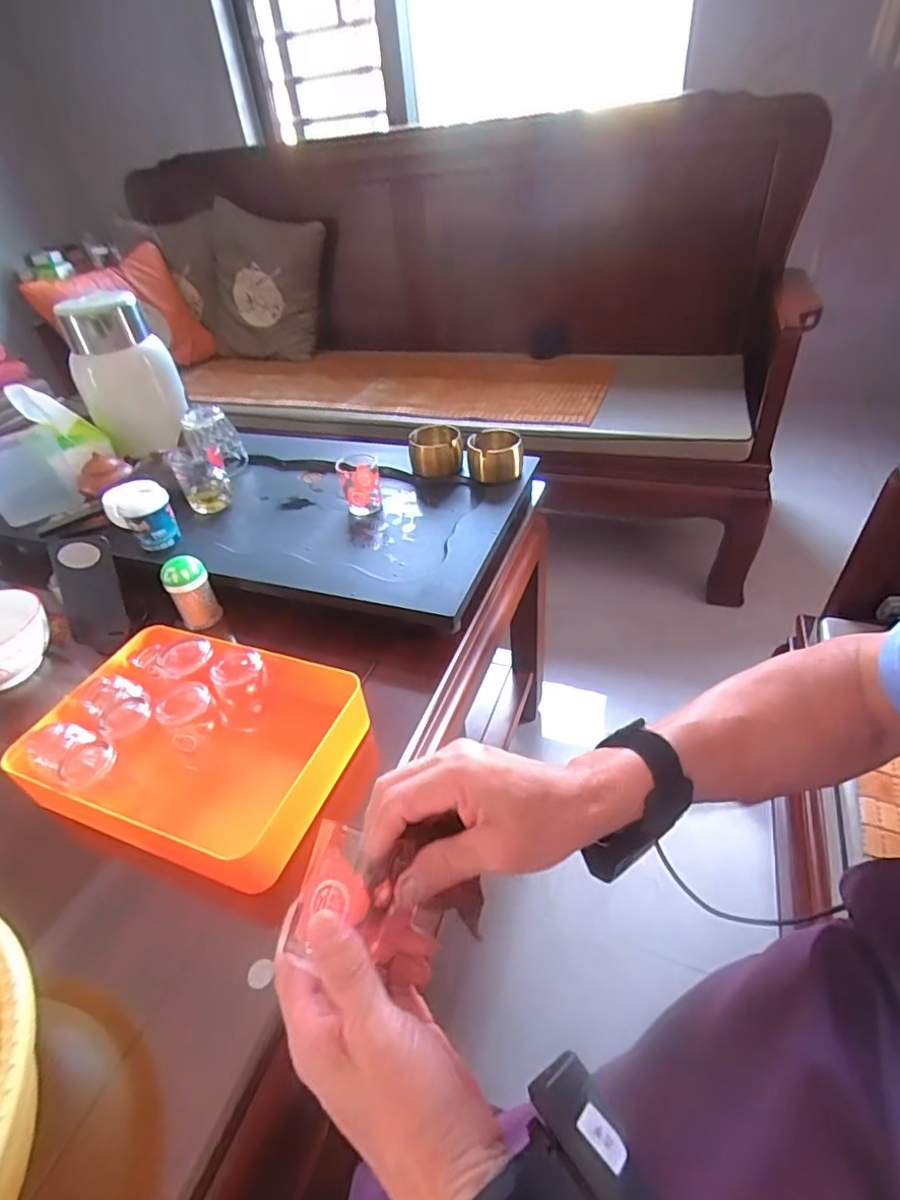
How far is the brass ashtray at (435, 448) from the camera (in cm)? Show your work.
Edges: (435, 424), (435, 480)
Actual size: about 8.2 cm
Size in the image = 480 - 424 = 56 px
Focal length: about 580 px
Distance from the camera = focal length * actual size / size in the image = 580 * 8.2 / 56 = 84.9 cm
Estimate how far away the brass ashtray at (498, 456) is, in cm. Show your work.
Edges: (495, 428), (495, 485)
Actual size: about 8.2 cm
Size in the image = 485 - 428 = 57 px
Distance from the camera = focal length * actual size / size in the image = 580 * 8.2 / 57 = 83.4 cm
